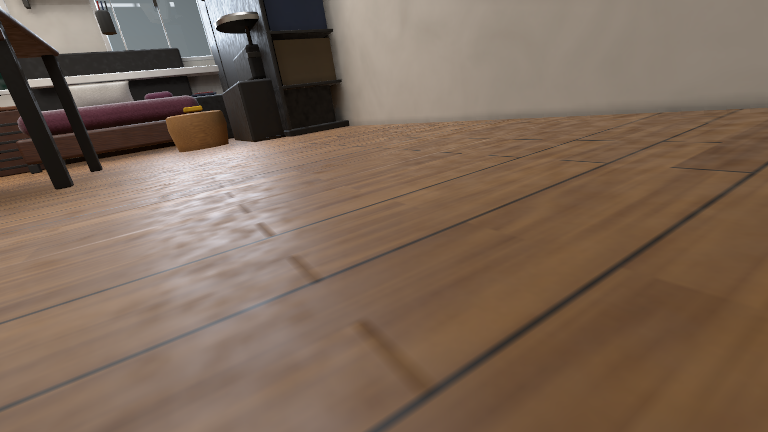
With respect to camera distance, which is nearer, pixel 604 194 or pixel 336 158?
pixel 604 194

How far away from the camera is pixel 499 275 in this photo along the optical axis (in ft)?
0.996

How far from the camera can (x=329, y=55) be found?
2722 mm

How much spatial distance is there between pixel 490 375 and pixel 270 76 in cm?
284.3

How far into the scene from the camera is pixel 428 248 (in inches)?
14.89

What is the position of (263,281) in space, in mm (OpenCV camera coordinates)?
(-128, 69, 361)

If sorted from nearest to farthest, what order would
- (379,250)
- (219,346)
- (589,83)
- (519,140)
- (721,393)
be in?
(721,393) → (219,346) → (379,250) → (519,140) → (589,83)

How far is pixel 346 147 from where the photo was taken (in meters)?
1.419

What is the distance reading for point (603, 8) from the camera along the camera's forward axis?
3.643ft

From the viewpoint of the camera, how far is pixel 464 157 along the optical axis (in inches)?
33.11

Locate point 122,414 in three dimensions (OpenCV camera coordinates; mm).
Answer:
(-165, 125, 214)

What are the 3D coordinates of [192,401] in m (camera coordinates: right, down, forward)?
(-0.122, 0.118, 0.216)

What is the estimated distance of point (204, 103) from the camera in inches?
150.32

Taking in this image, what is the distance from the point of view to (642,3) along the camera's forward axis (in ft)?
3.357

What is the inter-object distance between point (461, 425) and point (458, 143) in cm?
97.7

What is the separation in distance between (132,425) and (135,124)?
406.5cm

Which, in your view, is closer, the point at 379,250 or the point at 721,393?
the point at 721,393

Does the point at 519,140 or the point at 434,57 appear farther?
the point at 434,57

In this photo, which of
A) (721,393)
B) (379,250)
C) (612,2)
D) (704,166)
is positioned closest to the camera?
(721,393)

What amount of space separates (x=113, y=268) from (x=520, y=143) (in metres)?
0.898

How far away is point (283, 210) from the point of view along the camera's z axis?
62.0 cm

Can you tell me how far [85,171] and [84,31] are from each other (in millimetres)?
2627

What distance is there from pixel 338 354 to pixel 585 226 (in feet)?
0.978
